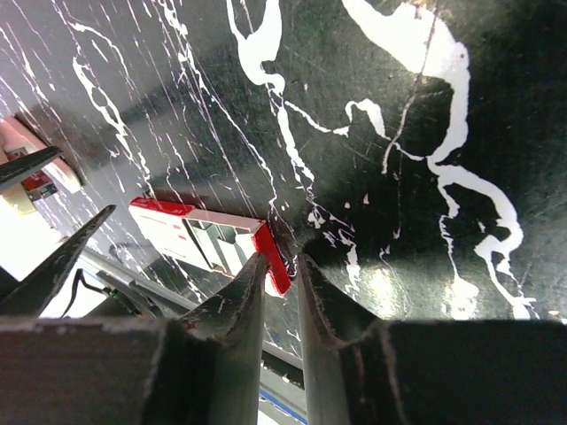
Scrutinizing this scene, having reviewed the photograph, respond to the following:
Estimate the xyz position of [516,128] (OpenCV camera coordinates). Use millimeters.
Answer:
(47, -18, 70)

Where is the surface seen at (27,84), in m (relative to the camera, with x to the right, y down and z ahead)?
(-0.189, -0.096, 0.249)

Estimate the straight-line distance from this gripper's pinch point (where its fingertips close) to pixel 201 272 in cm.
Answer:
11.6

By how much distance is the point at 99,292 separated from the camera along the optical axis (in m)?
0.511

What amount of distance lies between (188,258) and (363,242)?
0.414ft

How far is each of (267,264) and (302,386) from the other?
15.3 centimetres

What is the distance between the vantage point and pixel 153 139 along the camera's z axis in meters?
0.174

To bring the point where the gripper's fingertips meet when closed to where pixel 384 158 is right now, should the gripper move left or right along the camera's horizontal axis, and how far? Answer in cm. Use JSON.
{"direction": "right", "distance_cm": 2.8}

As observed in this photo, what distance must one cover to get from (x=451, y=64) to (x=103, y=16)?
0.450 feet

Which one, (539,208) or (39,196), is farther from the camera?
(39,196)

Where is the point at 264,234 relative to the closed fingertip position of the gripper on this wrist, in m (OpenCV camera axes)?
(-0.008, -0.012, 0.002)

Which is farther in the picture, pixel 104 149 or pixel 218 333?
pixel 104 149

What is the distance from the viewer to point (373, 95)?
86 millimetres

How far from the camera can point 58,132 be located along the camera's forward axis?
0.270m

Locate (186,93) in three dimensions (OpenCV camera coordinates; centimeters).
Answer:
(-3.9, -4.8, 13.4)

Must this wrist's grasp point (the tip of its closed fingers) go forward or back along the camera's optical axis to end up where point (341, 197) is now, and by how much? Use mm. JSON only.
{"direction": "back", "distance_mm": 35}

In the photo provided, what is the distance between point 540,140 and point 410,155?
28mm

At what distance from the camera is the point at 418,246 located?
10.5 centimetres

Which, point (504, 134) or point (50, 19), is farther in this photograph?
point (50, 19)

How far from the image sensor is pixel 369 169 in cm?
10.0

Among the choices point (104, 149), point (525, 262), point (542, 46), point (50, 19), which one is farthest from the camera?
point (104, 149)

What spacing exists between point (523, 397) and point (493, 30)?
0.206ft

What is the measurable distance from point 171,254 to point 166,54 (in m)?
0.133

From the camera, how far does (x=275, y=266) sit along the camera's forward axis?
15.7 centimetres

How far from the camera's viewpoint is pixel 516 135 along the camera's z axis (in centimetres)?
7.1

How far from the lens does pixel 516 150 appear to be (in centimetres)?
7.2

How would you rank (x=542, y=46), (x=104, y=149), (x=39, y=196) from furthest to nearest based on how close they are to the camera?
(x=39, y=196)
(x=104, y=149)
(x=542, y=46)
